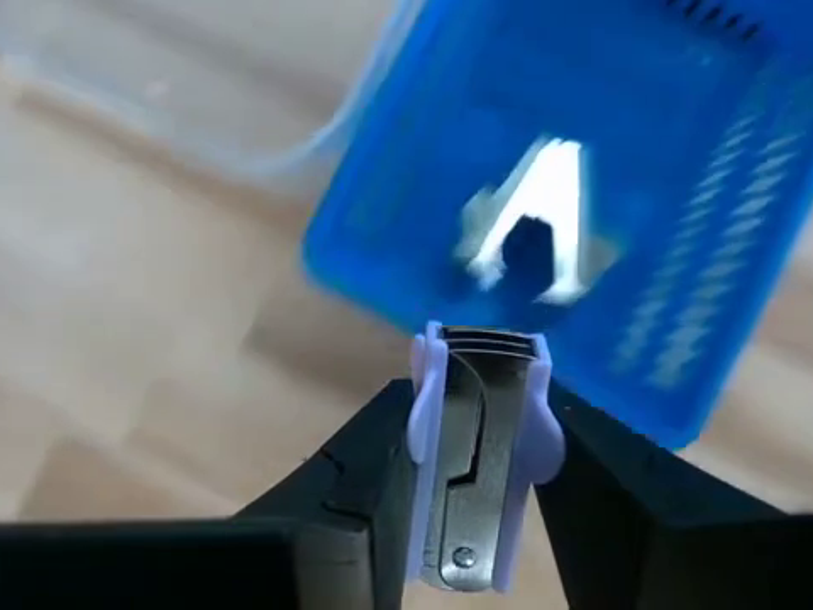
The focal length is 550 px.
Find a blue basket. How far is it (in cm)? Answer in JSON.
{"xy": [710, 92], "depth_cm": 19.5}
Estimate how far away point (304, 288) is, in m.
0.199
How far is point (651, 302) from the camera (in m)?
0.187
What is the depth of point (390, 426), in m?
0.082
